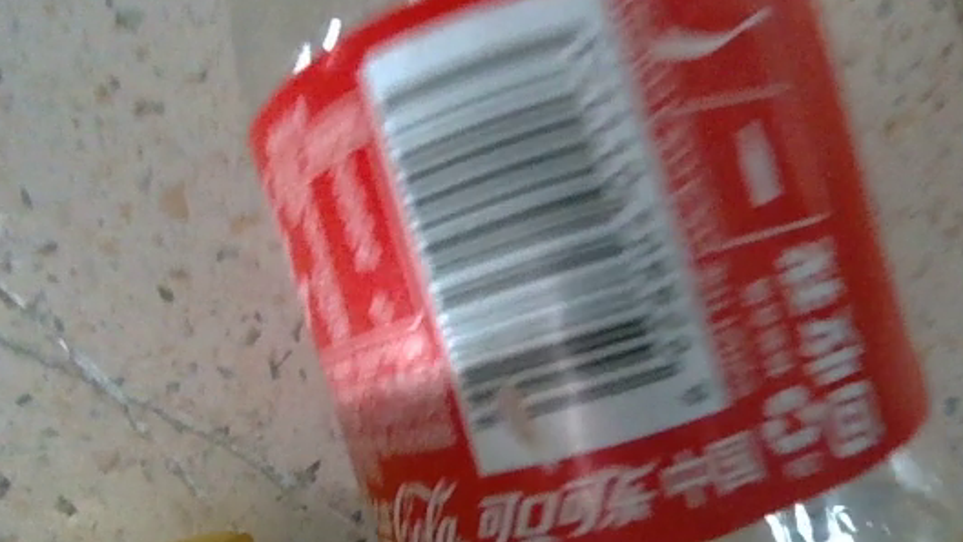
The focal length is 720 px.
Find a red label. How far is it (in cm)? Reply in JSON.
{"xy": [568, 194], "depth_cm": 5.3}
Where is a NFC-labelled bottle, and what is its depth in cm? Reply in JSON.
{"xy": [555, 152], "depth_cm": 5.3}
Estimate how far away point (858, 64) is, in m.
0.127
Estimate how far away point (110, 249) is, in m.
0.102
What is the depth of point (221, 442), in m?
0.103
